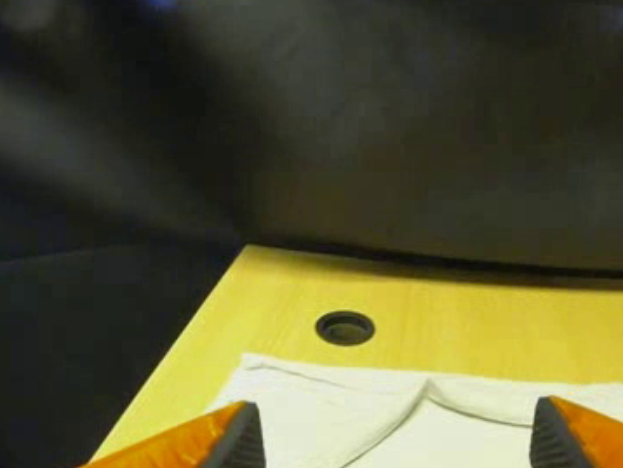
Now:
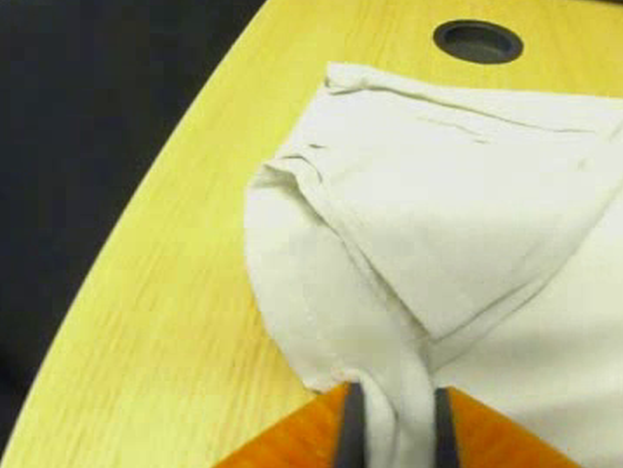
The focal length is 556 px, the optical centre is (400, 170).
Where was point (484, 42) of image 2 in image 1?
[354, 324]
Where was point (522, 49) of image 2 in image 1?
[375, 333]
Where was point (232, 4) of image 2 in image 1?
[194, 277]
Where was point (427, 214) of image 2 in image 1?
hidden
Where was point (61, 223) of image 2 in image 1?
[68, 410]
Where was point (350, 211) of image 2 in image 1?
hidden
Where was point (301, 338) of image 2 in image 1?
out of view
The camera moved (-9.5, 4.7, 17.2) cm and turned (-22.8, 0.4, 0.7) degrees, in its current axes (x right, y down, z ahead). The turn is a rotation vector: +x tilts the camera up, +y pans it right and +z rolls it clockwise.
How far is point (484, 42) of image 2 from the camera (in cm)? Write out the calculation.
Same point in image 1: (354, 324)
Lens distortion: too large to triangulate
Estimated depth ~ 31.3 cm
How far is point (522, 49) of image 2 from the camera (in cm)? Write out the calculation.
Same point in image 1: (375, 333)
Lens distortion: too large to triangulate
Estimated depth ~ 31.0 cm
